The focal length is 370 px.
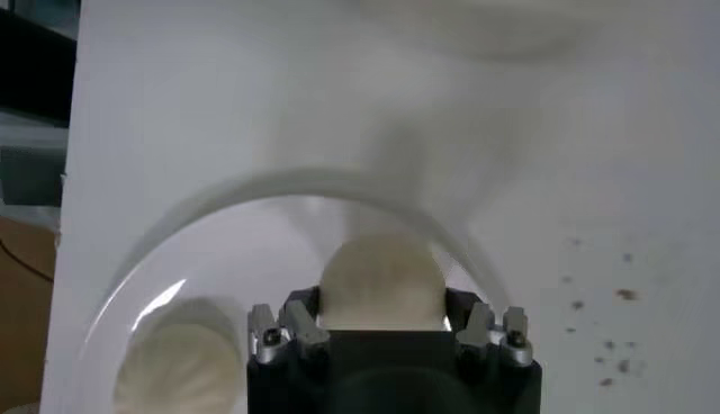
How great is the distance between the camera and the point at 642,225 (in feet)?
0.98

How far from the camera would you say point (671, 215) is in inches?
11.86

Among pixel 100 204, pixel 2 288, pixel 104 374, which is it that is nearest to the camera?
pixel 104 374

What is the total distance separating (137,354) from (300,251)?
12.7cm

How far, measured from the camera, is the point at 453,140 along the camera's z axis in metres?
0.30

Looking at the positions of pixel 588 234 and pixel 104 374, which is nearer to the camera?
pixel 104 374

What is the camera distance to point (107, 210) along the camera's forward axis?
0.28 metres

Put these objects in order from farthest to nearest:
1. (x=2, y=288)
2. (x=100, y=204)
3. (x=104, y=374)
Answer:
(x=2, y=288), (x=100, y=204), (x=104, y=374)

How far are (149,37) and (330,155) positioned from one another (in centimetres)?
17.2

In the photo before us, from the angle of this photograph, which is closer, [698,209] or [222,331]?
[222,331]

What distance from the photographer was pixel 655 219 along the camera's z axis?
0.30 meters

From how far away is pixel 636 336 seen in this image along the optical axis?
11.70 inches

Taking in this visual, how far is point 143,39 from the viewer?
0.29 meters

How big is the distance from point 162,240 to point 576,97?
352mm

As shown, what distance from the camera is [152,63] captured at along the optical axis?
11.39 inches

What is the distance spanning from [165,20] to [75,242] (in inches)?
7.37

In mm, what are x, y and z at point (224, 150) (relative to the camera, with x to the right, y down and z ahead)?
(-110, -46, 289)

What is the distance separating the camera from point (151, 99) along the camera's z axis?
28.8 cm

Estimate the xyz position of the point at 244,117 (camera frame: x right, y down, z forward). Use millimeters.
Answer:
(-95, -72, 291)

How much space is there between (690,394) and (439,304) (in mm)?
250

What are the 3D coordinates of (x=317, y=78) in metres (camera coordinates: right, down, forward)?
(-0.037, -0.104, 0.294)

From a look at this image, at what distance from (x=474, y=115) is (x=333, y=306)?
188mm

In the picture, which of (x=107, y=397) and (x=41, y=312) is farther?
(x=41, y=312)
